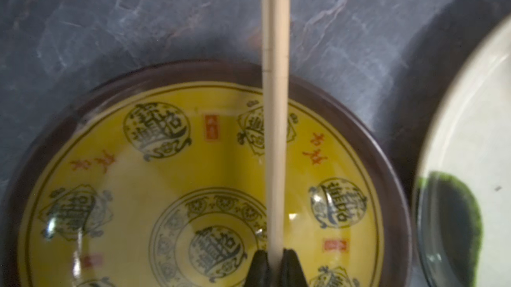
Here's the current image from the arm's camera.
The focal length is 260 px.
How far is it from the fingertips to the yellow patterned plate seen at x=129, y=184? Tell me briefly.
My estimate: 6.1cm.
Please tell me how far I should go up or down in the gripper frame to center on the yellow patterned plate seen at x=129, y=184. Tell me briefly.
Go 2.0cm up.
